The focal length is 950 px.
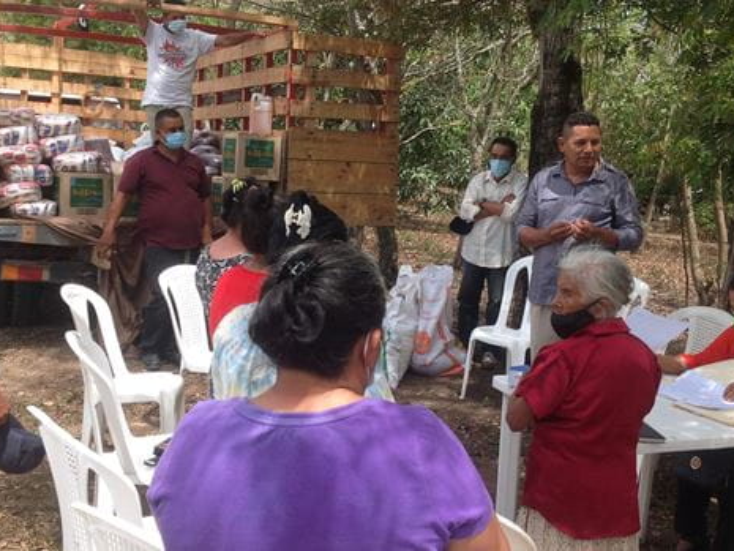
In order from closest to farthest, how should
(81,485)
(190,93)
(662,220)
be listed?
(81,485) < (190,93) < (662,220)

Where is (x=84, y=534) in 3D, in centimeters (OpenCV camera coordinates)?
(-64, 58, 213)

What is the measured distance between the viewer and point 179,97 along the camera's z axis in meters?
7.52

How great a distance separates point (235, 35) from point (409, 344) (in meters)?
3.02

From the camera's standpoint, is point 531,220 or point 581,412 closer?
point 581,412

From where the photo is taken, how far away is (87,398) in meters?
4.34

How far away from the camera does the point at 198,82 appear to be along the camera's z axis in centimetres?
883

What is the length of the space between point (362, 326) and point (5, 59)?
374 inches

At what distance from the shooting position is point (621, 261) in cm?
295

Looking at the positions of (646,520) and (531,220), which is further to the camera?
(531,220)

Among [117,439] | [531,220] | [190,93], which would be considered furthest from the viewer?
[190,93]

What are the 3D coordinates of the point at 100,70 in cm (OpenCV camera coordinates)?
(-291, -224, 1031)

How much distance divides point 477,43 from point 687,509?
10.5 m

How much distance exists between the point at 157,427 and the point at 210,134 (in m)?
3.06

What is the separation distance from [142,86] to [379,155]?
16.8 ft

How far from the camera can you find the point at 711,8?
3481mm

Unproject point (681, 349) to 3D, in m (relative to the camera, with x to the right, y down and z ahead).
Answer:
(2.72, 0.64, 8.22)

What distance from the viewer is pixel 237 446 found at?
1.54 meters

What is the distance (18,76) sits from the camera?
11.6 meters

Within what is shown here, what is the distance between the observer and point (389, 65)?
6.97 m

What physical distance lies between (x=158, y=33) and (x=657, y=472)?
5.00 meters

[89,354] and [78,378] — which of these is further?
[78,378]

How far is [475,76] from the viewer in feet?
50.3
